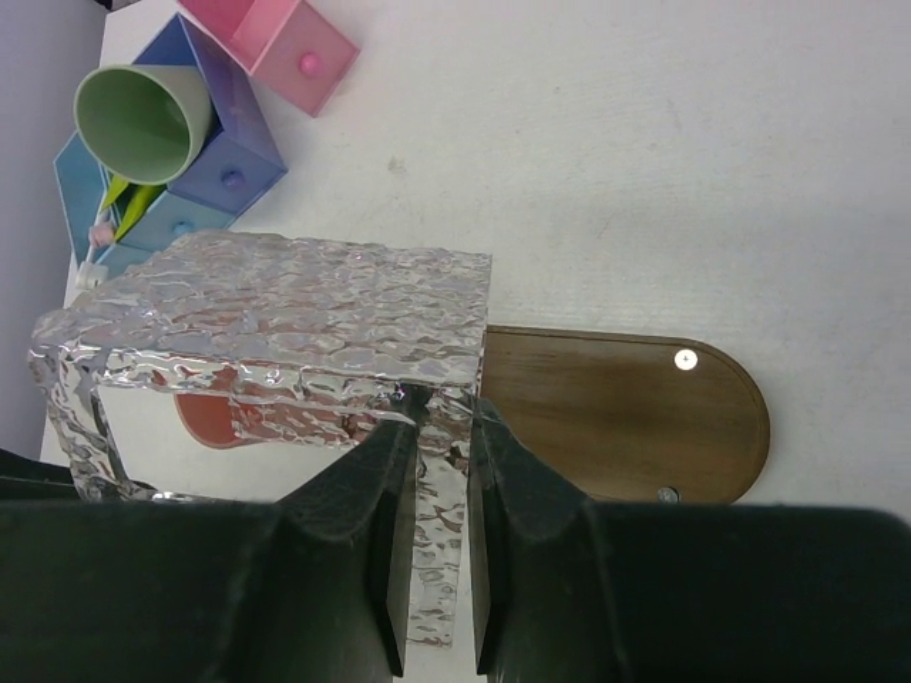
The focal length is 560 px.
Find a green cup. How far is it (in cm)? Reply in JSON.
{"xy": [144, 117], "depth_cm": 46.6}
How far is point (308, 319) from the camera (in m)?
0.140
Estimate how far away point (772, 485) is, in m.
0.306
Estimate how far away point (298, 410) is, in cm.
12.6
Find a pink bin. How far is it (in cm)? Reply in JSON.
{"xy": [282, 43], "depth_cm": 44.8}
